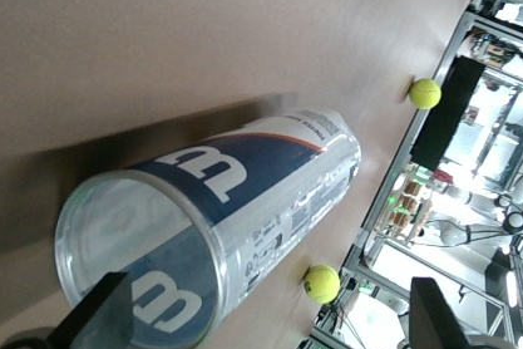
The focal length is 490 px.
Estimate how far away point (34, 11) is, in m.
0.137
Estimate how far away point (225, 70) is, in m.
0.258
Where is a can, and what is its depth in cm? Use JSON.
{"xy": [196, 221], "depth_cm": 16.8}
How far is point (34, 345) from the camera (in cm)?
11.0
